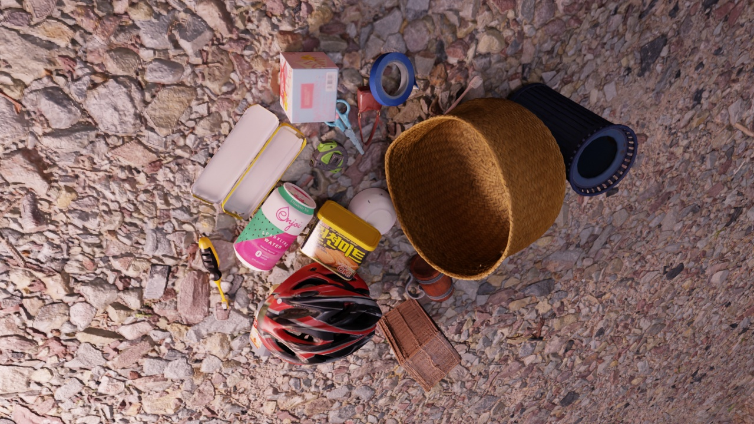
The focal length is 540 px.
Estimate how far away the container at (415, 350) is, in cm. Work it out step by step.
Opposite edges: (391, 310), (443, 377)
Actual size ~ 20.0 cm
Size in the image = sqrt((443 - 391)**2 + (377 - 310)**2) = 85 px
Distance from the camera = focal length * actual size / size in the image = 540 * 20.0 / 85 = 127.1 cm
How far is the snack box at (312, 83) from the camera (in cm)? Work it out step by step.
Opposite edges: (308, 52), (308, 122)
Actual size ~ 11.8 cm
Size in the image = 122 - 52 = 70 px
Distance from the camera = focal length * actual size / size in the image = 540 * 11.8 / 70 = 91.0 cm
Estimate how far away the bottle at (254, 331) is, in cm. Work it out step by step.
Opposite edges: (272, 285), (263, 359)
Actual size ~ 16.0 cm
Size in the image = sqrt((272 - 263)**2 + (359 - 285)**2) = 75 px
Distance from the camera = focal length * actual size / size in the image = 540 * 16.0 / 75 = 115.2 cm
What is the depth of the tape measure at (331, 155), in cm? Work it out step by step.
Opposite edges: (310, 159), (347, 159)
Actual size ~ 7.0 cm
Size in the image = 347 - 310 = 37 px
Distance from the camera = focal length * actual size / size in the image = 540 * 7.0 / 37 = 102.2 cm
